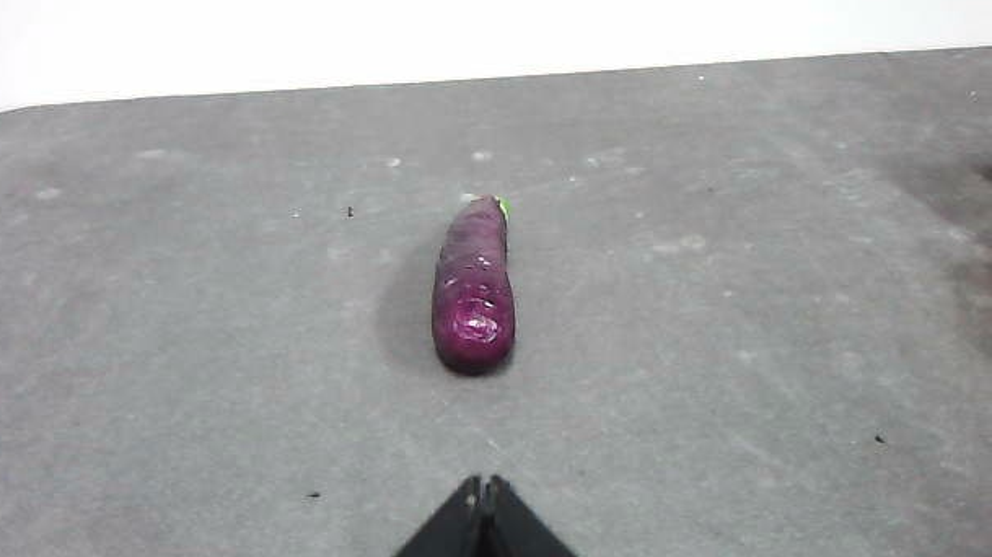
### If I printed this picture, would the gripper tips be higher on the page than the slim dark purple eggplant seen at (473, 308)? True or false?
false

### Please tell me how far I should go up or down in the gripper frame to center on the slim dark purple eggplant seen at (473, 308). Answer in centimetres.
down: 2.1 cm

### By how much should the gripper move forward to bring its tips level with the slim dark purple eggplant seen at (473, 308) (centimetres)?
approximately 18.7 cm

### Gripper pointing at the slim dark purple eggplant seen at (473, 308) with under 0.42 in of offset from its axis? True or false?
false

